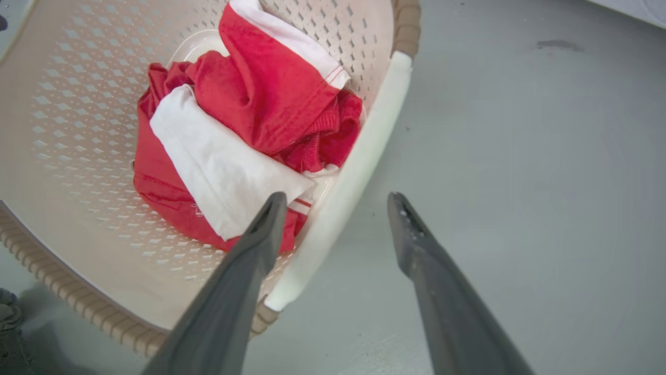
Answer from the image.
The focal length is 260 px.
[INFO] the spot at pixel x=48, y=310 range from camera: 32.6 cm
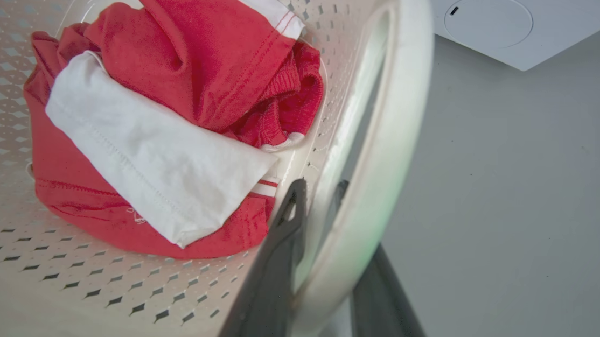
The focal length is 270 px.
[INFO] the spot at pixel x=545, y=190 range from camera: 39.2 cm
